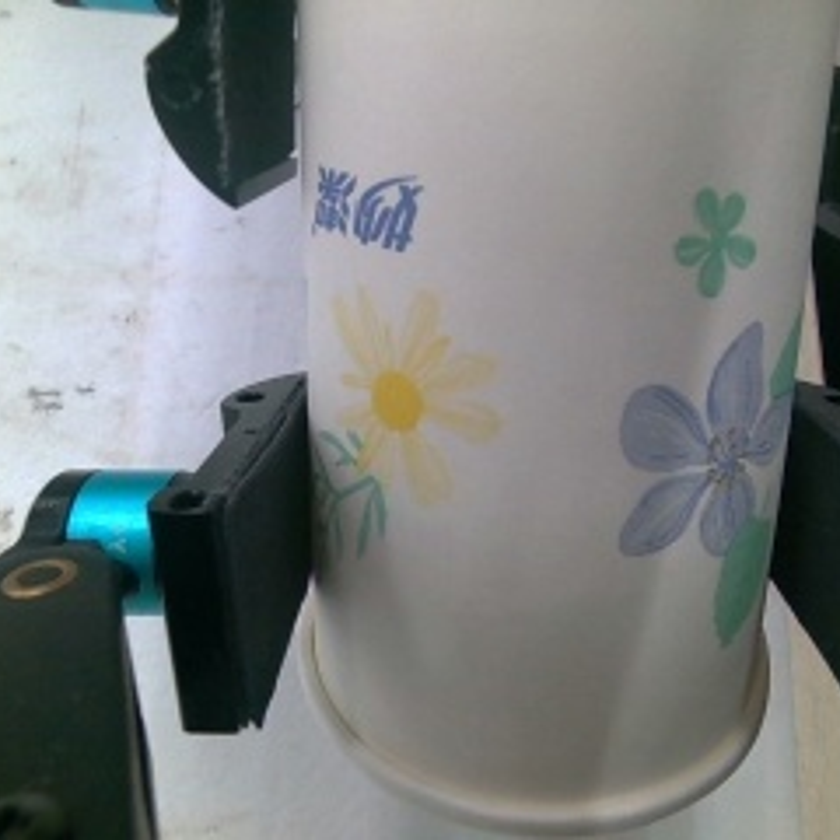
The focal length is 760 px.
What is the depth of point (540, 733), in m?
0.070
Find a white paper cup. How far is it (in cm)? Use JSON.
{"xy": [540, 404], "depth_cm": 6.1}
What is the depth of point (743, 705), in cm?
8.1
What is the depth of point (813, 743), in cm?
14.7
